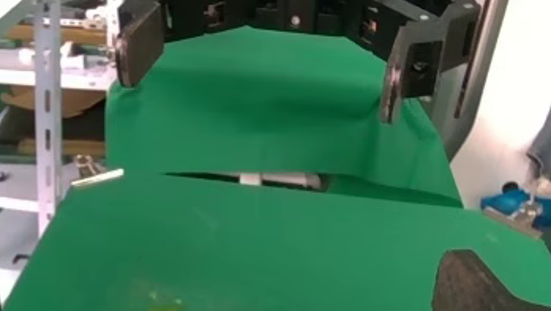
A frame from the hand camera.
<question>Camera distance of the spot at (30, 198)?</question>
<answer>About 5.9 feet.</answer>
<question>Which has the larger distance to the camera, the spot at (273, 119) or the spot at (234, 0)?</question>
<answer>The spot at (273, 119).</answer>
<question>Which is closer to where the photo was taken from, the spot at (177, 150) or the spot at (450, 237)?</question>
<answer>The spot at (450, 237).</answer>
